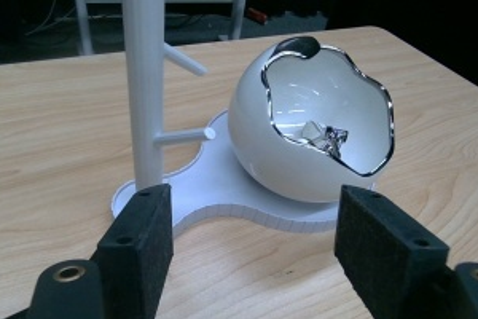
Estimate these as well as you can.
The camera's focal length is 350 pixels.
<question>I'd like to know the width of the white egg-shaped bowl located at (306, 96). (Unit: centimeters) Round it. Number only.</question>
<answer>12</answer>
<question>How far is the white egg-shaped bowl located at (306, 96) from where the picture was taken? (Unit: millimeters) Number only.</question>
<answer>315</answer>
